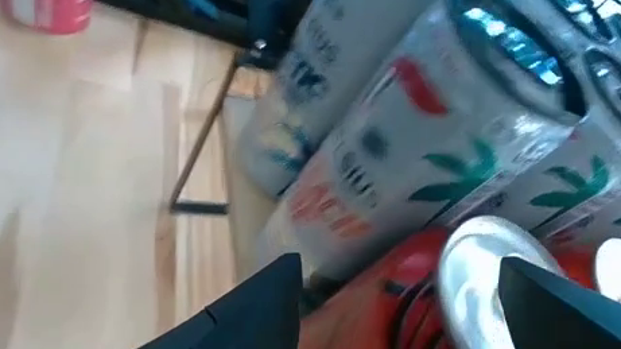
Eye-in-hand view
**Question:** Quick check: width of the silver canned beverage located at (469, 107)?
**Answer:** About 5.1 centimetres.

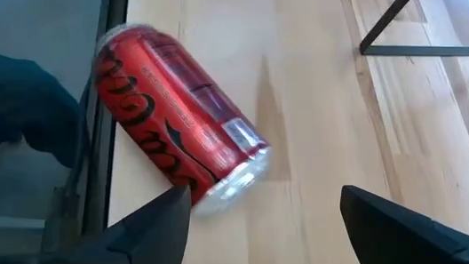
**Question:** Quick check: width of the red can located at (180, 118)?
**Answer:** About 6.2 centimetres.

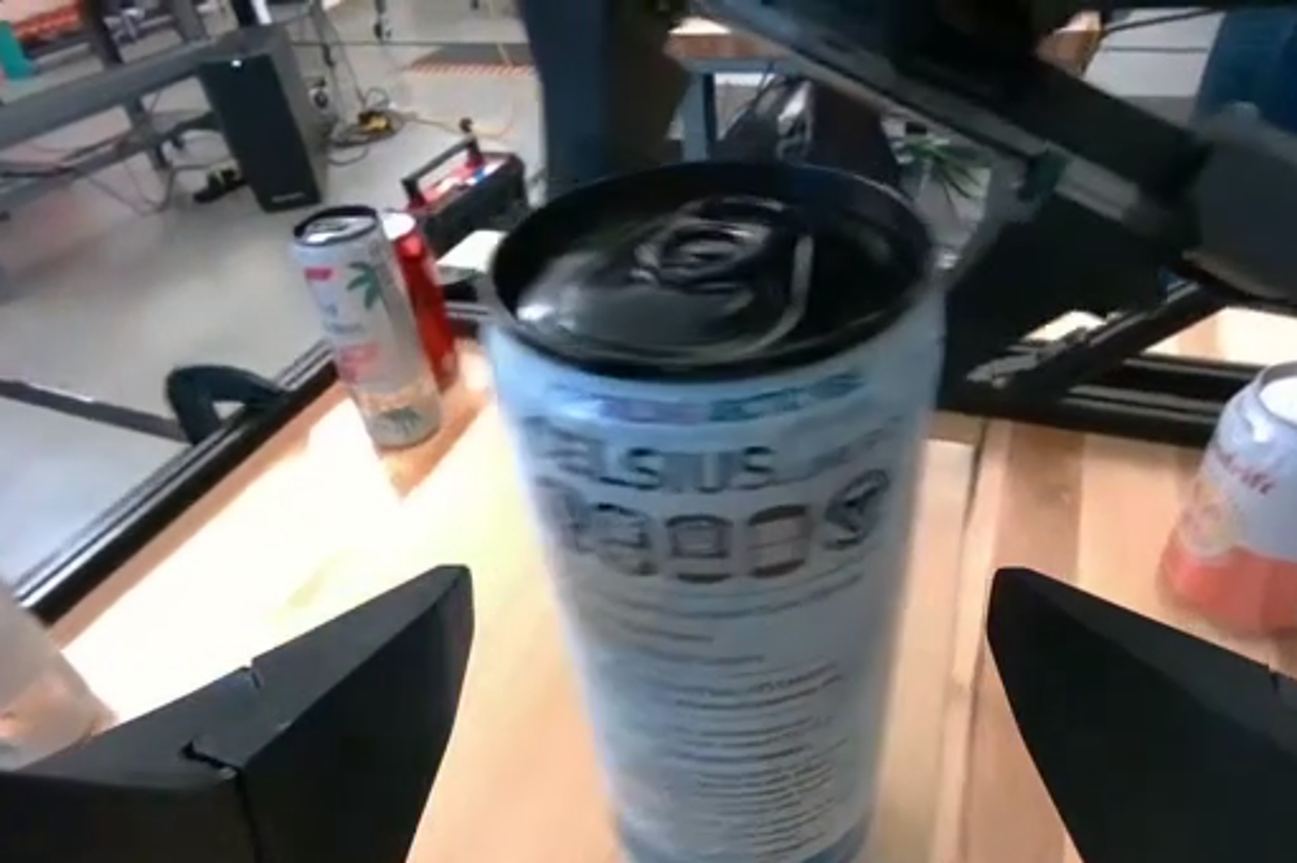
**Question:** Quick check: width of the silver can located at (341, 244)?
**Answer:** About 5.5 centimetres.

